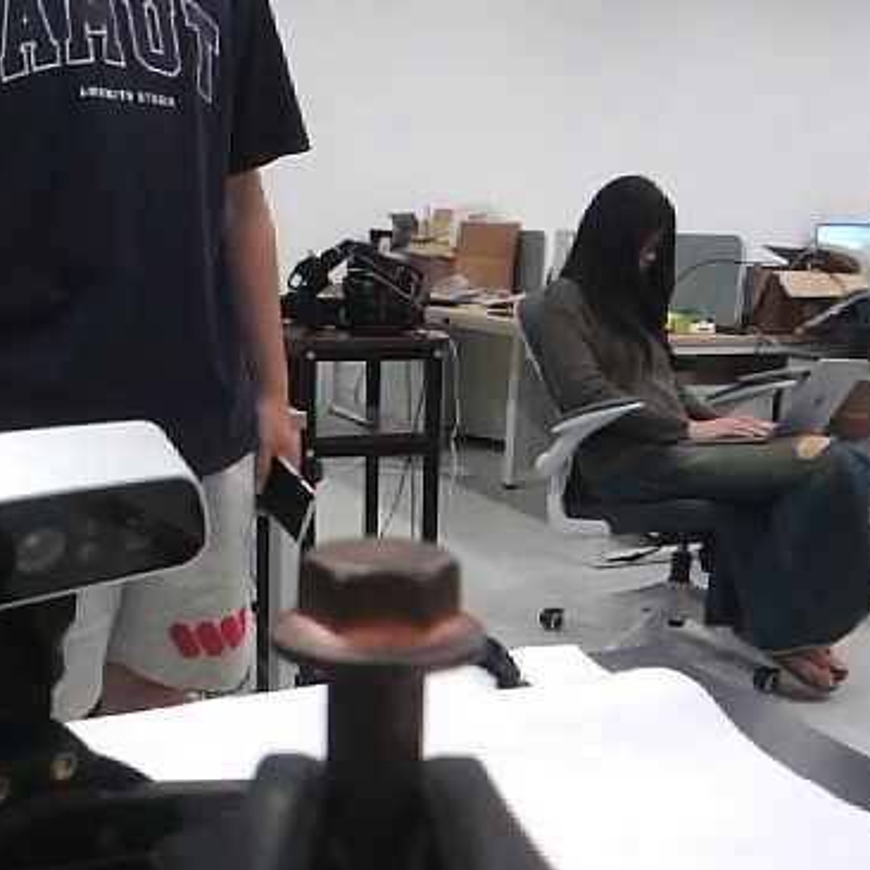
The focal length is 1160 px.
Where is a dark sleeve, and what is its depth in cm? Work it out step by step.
Position in the image: (566, 345)
Edge pixels: (535, 334), (679, 439)
Size in pixels = √((679 - 535)² + (439 - 334)²) = 178 px
Actual size ≈ 46.0 cm
Distance = focal length · actual size / size in pixels = 1160 · 46.0 / 178 = 299.8 cm
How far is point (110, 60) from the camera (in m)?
1.142
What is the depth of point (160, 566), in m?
0.229
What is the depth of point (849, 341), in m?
3.551
